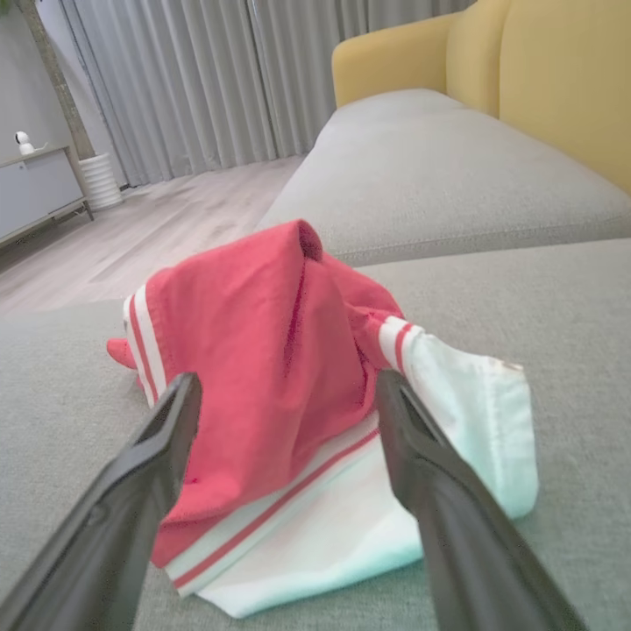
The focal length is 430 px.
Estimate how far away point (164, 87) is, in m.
3.482
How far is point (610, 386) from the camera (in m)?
0.211
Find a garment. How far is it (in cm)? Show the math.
Location: (264, 318)
Edge pixels: (260, 232), (374, 574)
Size in pixels = sqrt((374 - 260)^2 + (574 - 232)^2) = 360 px
True size ≈ 14.3 cm
Distance = focal length * true size / size in pixels = 430 * 14.3 / 360 = 17.1 cm
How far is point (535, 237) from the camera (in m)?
0.517
